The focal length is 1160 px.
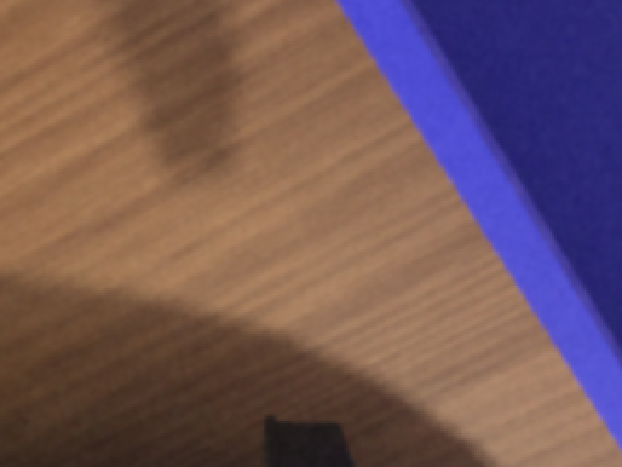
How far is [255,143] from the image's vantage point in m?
0.130

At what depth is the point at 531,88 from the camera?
12.7 cm

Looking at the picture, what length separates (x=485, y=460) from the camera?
0.159 meters

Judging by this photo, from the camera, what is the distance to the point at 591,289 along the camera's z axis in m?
0.142

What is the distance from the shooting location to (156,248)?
13.6cm
